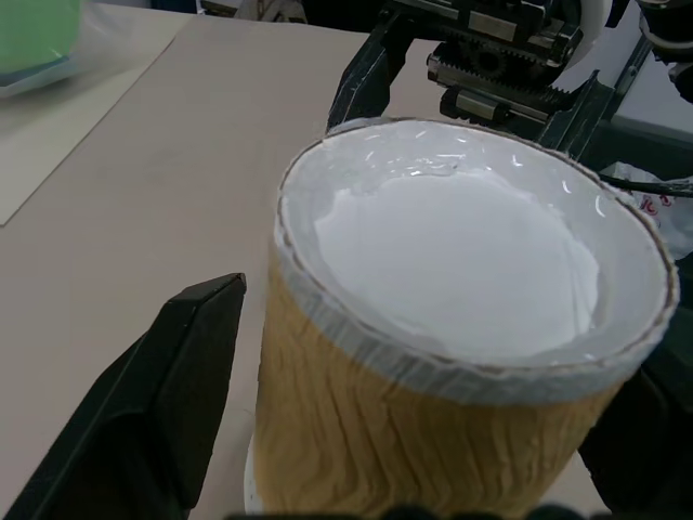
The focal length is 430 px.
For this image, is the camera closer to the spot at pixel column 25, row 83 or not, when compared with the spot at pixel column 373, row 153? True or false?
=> False
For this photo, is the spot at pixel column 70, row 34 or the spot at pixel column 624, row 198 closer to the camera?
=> spot at pixel column 624, row 198
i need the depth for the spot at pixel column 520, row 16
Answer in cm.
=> 14.6
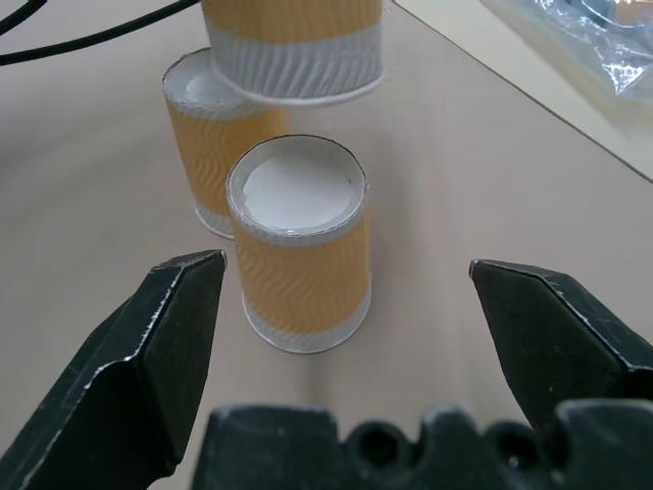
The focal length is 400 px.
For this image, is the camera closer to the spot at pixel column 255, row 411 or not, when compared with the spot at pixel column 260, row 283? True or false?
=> True
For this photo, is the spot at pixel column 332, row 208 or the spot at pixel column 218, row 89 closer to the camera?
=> spot at pixel column 332, row 208
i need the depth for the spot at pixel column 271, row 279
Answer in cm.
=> 16.0
